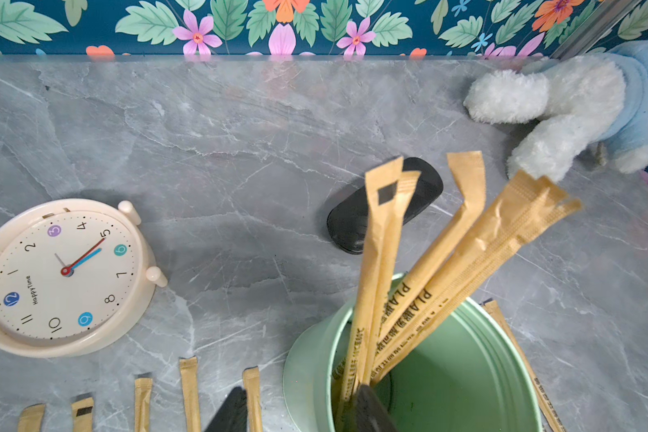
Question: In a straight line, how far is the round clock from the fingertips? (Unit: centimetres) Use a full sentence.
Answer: The Euclidean distance from the gripper fingertips to the round clock is 23.8 cm.

